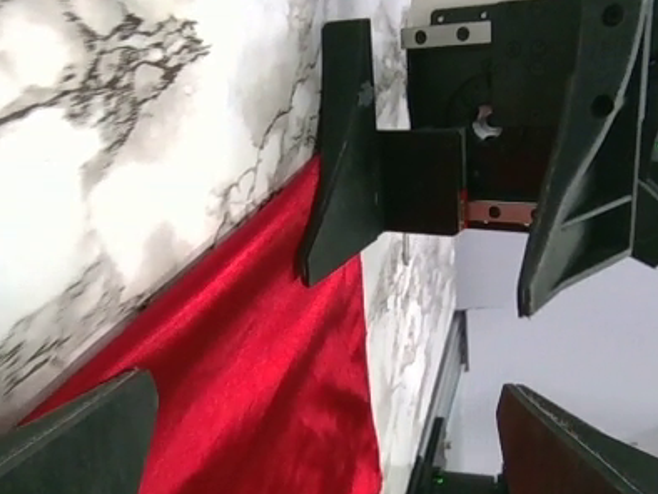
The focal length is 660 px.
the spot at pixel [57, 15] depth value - 14.1 cm
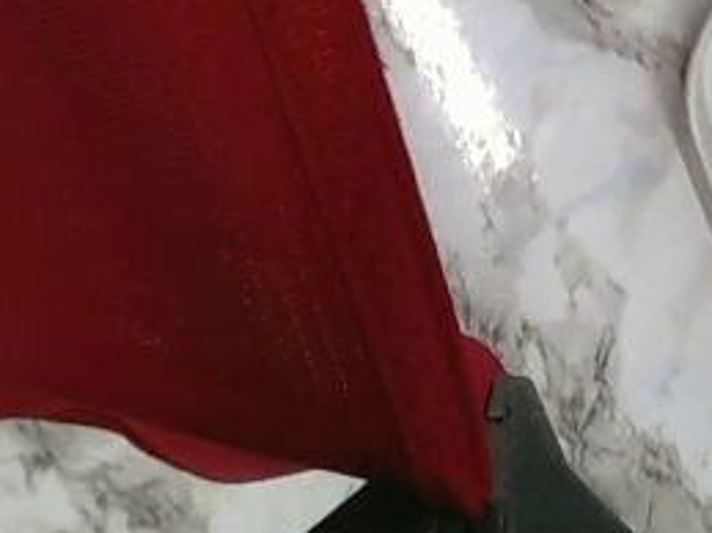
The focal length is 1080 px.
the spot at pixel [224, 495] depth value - 36.6 cm
